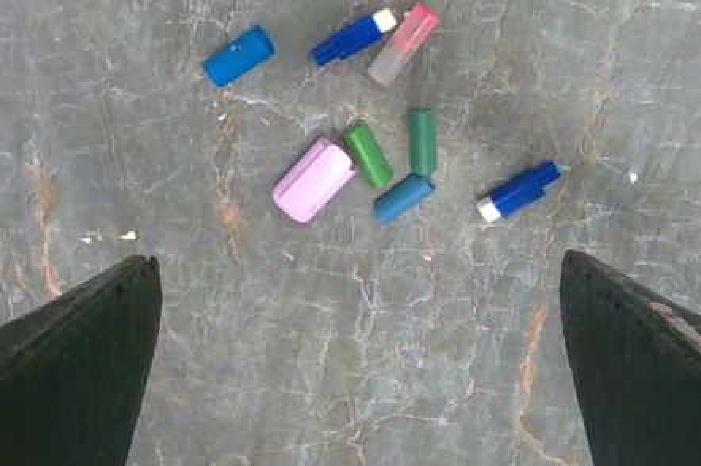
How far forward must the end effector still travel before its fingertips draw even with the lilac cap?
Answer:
approx. 0.125m
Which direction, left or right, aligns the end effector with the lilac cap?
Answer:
left
